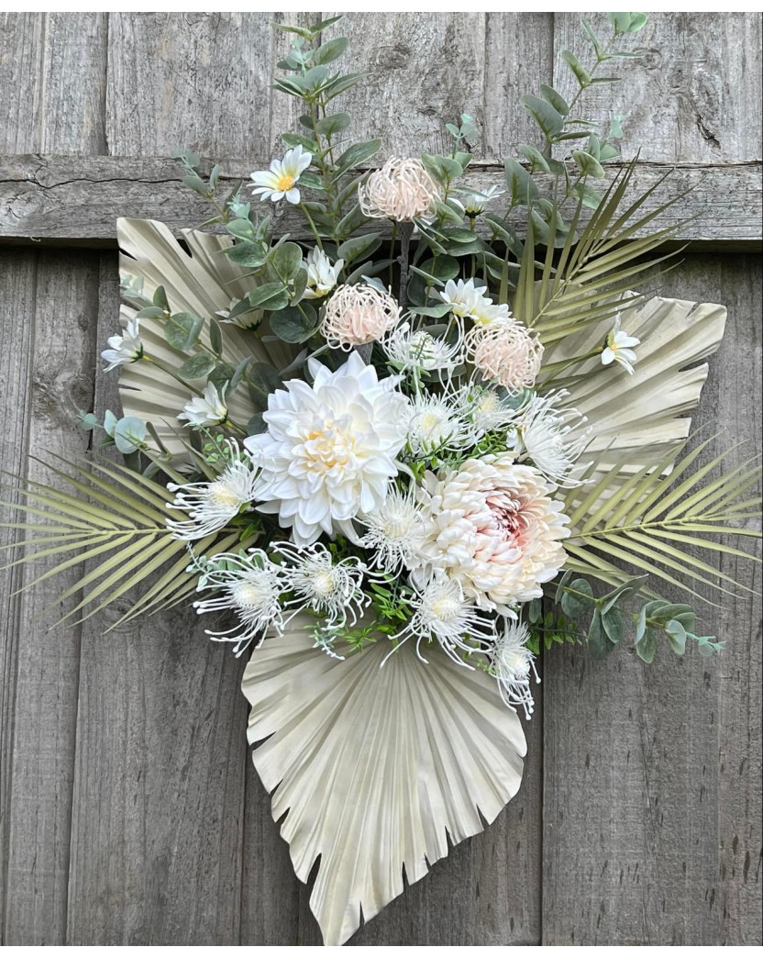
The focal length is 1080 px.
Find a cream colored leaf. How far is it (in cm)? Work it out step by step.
Position in the image: (374, 763)
Opposite edges: (308, 623), (409, 882)
Size in pixels = √((409 - 308)² + (882 - 623)²) = 278 px
Actual size ≈ 23.0 cm
Distance = focal length × actual size / size in pixels = 1080 × 23.0 / 278 = 89.4 cm
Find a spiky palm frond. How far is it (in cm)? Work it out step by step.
Position in the image: (660, 519)
Opposite edges: (567, 540), (760, 500)
Size in pixels = √((760 - 567)² + (540 - 500)²) = 197 px
Actual size ≈ 16.6 cm
Distance = focal length × actual size / size in pixels = 1080 × 16.6 / 197 = 91.0 cm
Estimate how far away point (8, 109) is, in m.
1.005
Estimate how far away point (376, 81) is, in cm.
99.3
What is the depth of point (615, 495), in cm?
88.8
